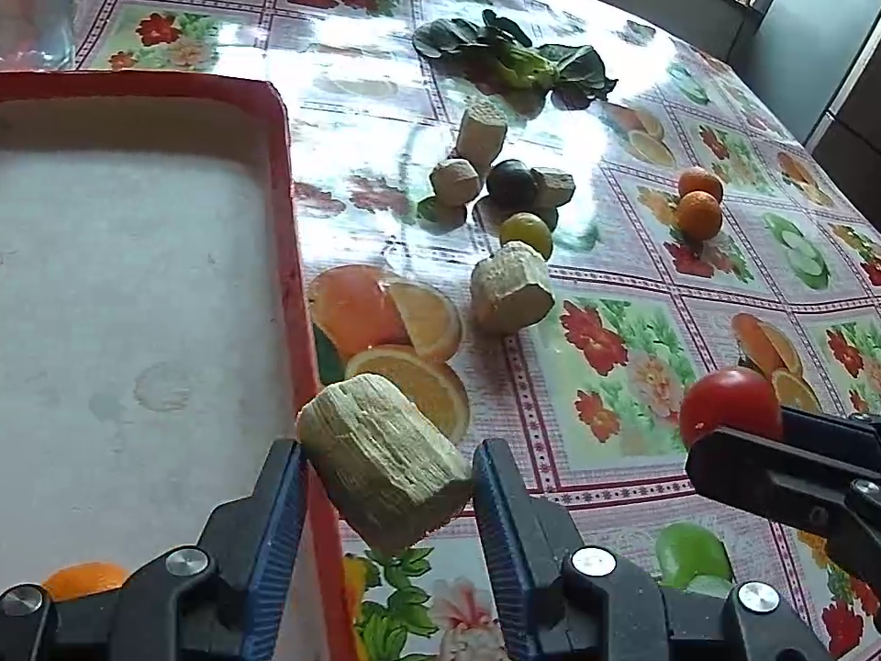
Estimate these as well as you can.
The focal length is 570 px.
Seen from the camera, is the motion right or left when the hand shifts sideways from where the red tomato at (731, 405) is to where the pale ribbed chunk is?
left
Which direction should a lid resting on the pale ribbed chunk be shifted in the image to cover the red tomato at (731, 405) instead, left or right?
right
